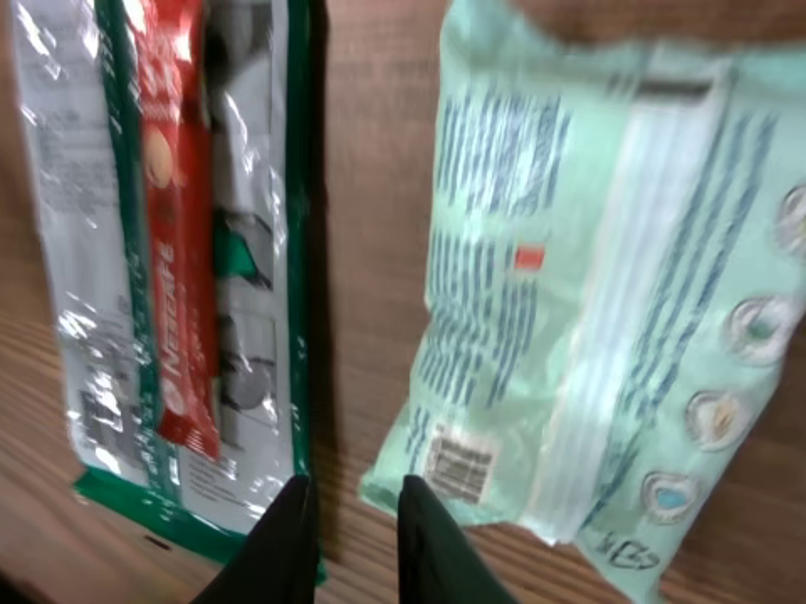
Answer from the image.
Q: Consider two statements: the pale green pouch is to the right of the red packet at (167,24), and the pale green pouch is to the left of the red packet at (167,24). Which statement holds, the second claim or the first claim?
A: the first claim
Q: A crop window starts centred on the image; to bring it closer to the pale green pouch, should it slide left or right?
A: right
Q: Towing the red packet at (167,24) and the pale green pouch away from the lens together, is the red packet at (167,24) the trailing one?
A: no
Q: Does the pale green pouch fail to be farther from the lens than the red packet at (167,24)?
A: yes
Q: If this photo were cut into a left photo and a right photo, which one, left or right, would the red packet at (167,24) mostly fit into?
A: left
